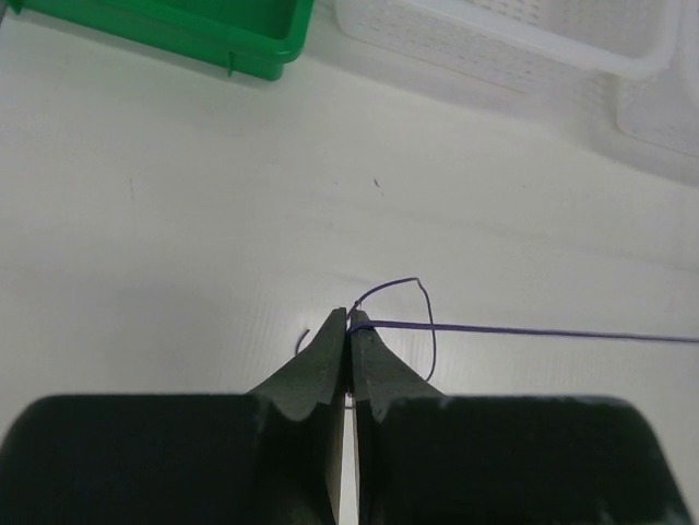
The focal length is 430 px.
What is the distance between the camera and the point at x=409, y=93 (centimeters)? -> 36.2 cm from the camera.
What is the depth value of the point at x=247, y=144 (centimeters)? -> About 33.3 cm.
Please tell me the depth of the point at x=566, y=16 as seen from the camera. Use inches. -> Roughly 14.7 in.
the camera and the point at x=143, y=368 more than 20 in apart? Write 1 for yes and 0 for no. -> 0
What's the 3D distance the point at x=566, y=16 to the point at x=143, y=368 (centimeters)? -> I'd say 46.2 cm.
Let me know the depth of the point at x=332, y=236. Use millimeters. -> The point at x=332, y=236 sits about 336 mm away.
